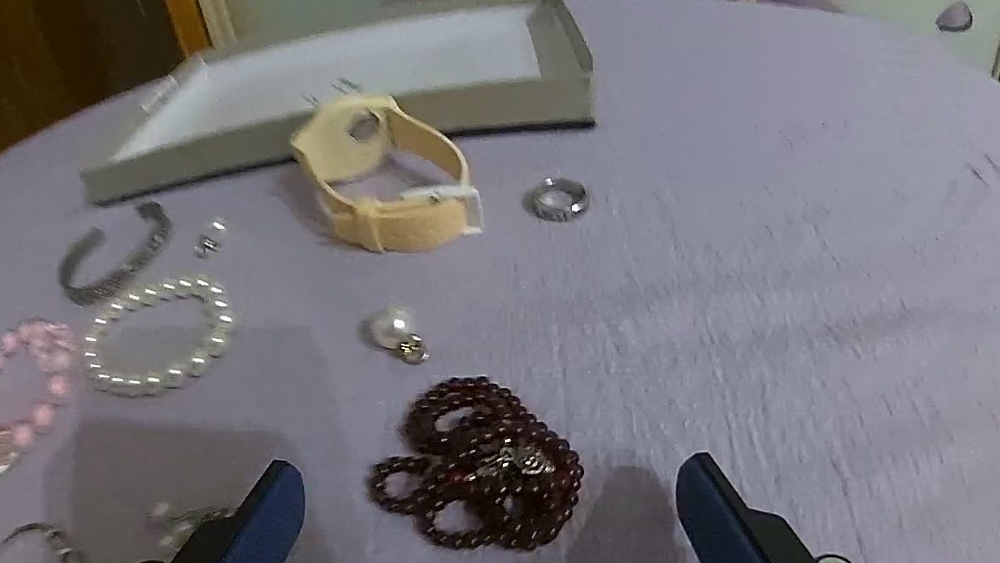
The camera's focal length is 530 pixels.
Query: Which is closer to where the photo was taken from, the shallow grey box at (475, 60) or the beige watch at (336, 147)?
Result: the beige watch
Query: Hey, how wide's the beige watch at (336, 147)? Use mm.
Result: Probably around 55 mm.
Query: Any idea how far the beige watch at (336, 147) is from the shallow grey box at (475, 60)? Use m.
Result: 0.147 m
